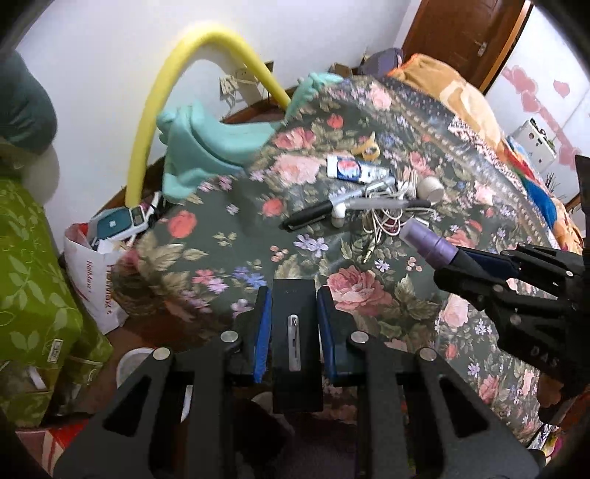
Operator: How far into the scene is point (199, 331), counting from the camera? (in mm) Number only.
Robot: 207
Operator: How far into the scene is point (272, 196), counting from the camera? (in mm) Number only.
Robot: 213
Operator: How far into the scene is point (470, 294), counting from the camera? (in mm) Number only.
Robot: 104
